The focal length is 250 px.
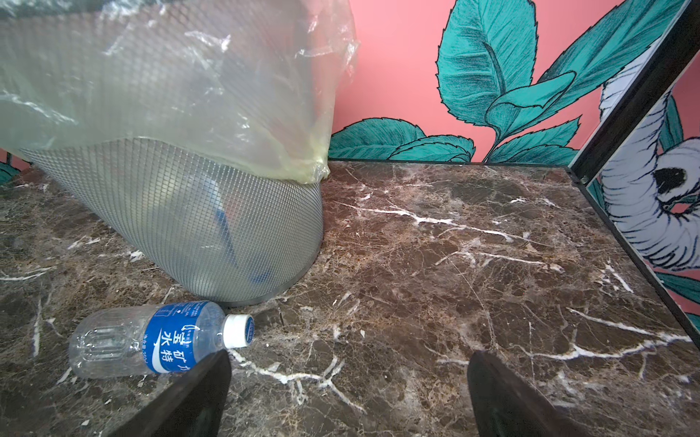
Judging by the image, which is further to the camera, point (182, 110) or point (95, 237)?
point (95, 237)

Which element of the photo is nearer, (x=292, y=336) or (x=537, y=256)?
(x=292, y=336)

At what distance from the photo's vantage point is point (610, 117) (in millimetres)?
422

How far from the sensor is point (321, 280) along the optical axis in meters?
0.33

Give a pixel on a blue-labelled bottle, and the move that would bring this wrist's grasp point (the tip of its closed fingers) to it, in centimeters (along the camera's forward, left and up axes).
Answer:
(159,341), offset (13.4, 17.3, -5.0)

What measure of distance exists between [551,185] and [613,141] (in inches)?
5.20

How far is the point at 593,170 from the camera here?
474 mm

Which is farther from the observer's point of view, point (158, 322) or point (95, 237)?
point (95, 237)

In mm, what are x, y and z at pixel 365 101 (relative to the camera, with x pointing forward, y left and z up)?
(466, -36, 221)

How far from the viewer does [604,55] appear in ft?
1.23

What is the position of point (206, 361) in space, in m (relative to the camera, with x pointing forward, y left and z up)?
(0.085, 0.049, -0.044)

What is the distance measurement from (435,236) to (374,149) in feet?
0.79

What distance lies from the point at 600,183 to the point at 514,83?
0.26 metres

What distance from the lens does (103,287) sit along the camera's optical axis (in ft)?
1.11

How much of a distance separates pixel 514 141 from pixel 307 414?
551 mm

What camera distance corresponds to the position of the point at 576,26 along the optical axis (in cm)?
35.8

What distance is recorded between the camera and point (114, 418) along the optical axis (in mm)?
243

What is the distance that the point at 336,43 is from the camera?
165 mm
